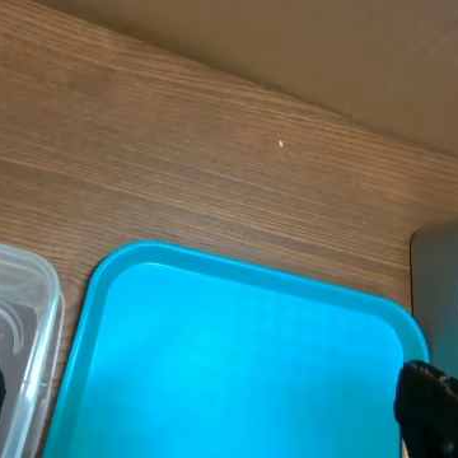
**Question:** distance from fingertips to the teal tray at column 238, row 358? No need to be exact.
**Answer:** About 0.25 metres straight-line.

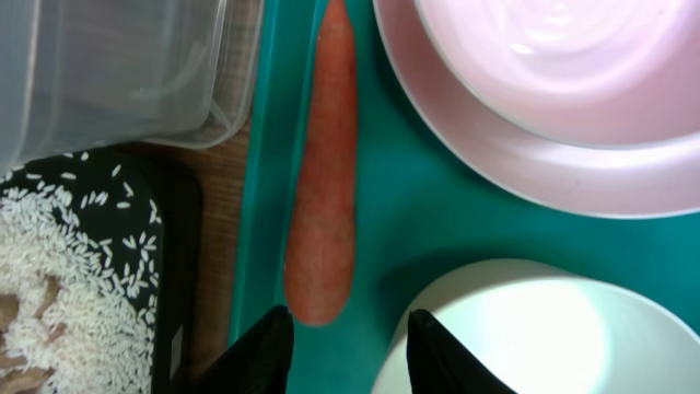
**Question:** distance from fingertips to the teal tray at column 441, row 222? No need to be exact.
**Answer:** About 0.08 metres straight-line.

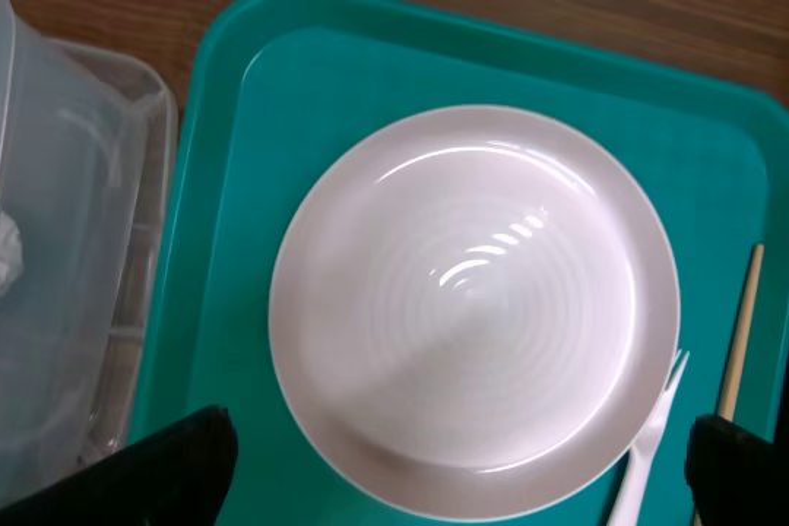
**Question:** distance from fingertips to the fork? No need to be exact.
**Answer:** About 0.18 metres straight-line.

